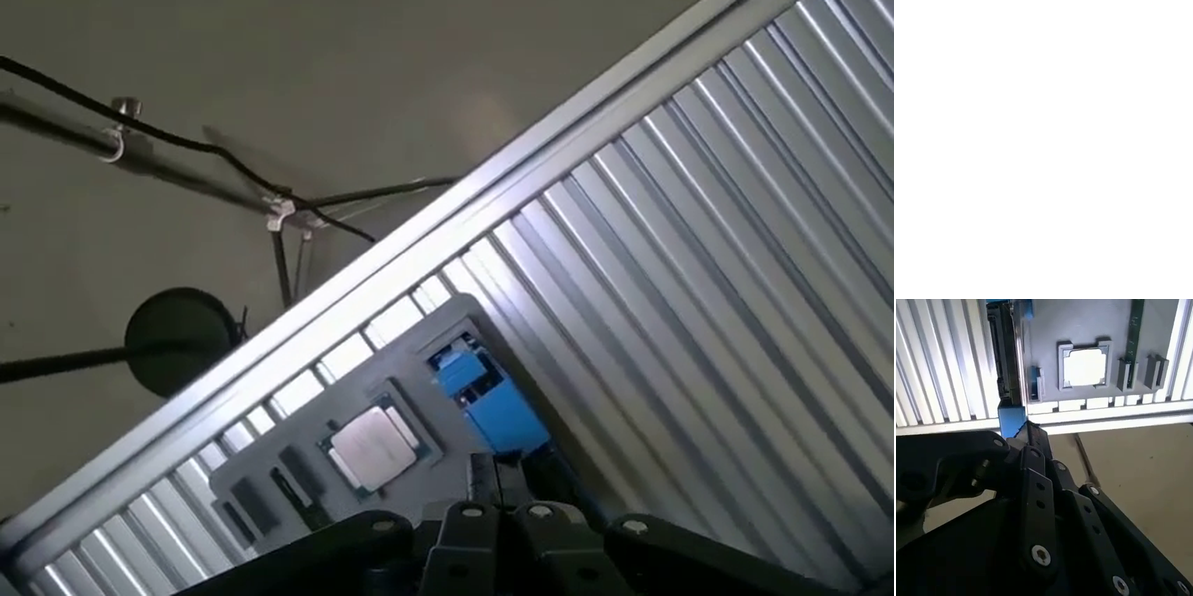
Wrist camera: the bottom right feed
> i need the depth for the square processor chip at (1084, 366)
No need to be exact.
0.30 metres.
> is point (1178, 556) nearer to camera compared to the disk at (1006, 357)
No.
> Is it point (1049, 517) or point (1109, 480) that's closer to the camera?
Point (1049, 517).
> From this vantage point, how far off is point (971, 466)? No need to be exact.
0.10 metres.
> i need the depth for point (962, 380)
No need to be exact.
0.32 metres.
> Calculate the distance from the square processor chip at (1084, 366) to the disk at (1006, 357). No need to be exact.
0.16 metres.
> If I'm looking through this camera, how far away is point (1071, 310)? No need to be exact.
0.28 metres.
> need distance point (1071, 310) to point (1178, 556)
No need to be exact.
2.10 metres.
